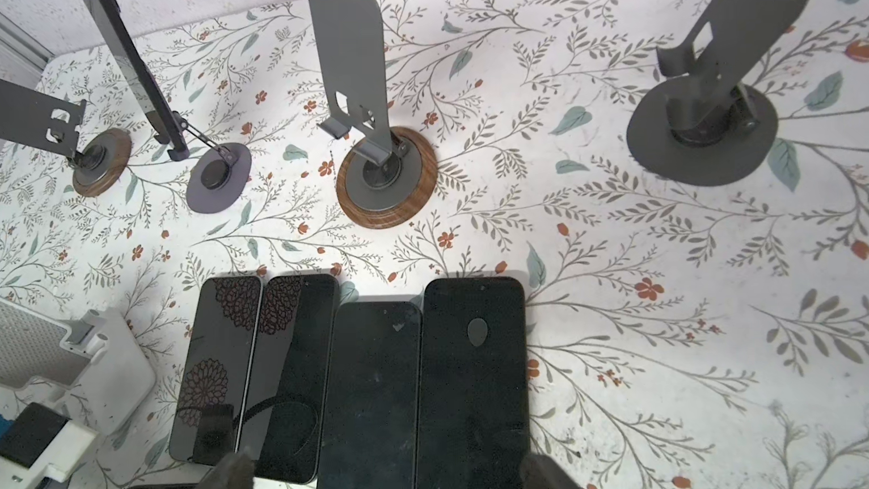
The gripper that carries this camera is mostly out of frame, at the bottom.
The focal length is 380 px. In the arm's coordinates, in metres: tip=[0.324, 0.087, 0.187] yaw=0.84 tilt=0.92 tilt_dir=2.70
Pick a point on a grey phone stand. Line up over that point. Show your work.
Grey phone stand: pixel (387, 180)
Going straight down, the gripper lands at: (476, 449)
Error right in the picture ≈ -0.055 m
Error up in the picture ≈ 0.194 m
Picture right, in the arm's axes = (cos(yaw), sin(yaw)) = (cos(0.84), sin(0.84)) = (0.667, 0.745)
Picture up, in the arm's axes = (-sin(yaw), cos(yaw)) = (-0.745, 0.667)
Move = error right × picture right + error up × picture up = -0.055 × (0.667, 0.745) + 0.194 × (-0.745, 0.667) = (-0.181, 0.088) m
Target = tip + move = (0.324, 0.087) + (-0.181, 0.088) = (0.143, 0.175) m
Distance to move = √((-0.181)² + 0.088²) = 0.201 m
Already lined up (within 0.02 m)? 0.201 ≥ 0.02, so no
